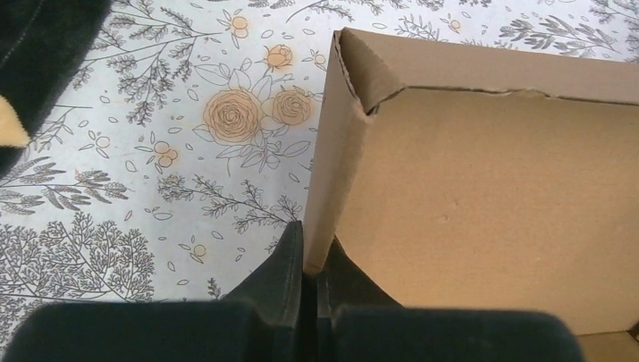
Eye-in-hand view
What's nearer the camera in this picture, the spot at pixel (126, 287) or the spot at pixel (567, 191)?

spot at pixel (567, 191)

Could you estimate how far the spot at pixel (627, 181) is from the camera in inches? Digits only.

7.2

Report the depth value at the spot at pixel (304, 270). Answer in inches. Digits only.

3.9

How far into the scene is the spot at pixel (84, 198), counting from the camera in inches? Digits only.

9.3

I'd like the distance from the camera to the spot at pixel (221, 144). Answer in inches. Digits only.

10.2

How far does the camera sit from the spot at pixel (182, 111) in inches? Digits only.

10.2

